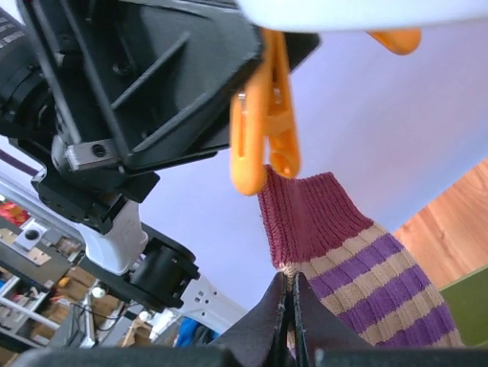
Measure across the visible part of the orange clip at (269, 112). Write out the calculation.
Physical span ≈ 2.1 cm
Endpoints: (231, 112), (293, 112)
Span in the image = 293 - 231 = 62 px
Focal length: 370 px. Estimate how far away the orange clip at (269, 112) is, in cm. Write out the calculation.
Depth = focal length * physical span / span in the image = 370 * 2.1 / 62 = 12.5 cm
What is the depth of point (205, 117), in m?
0.140
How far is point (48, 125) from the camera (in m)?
0.241
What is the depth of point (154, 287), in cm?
49.8
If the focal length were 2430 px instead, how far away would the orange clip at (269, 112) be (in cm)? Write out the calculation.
Depth = focal length * physical span / span in the image = 2430 * 2.1 / 62 = 82.3 cm
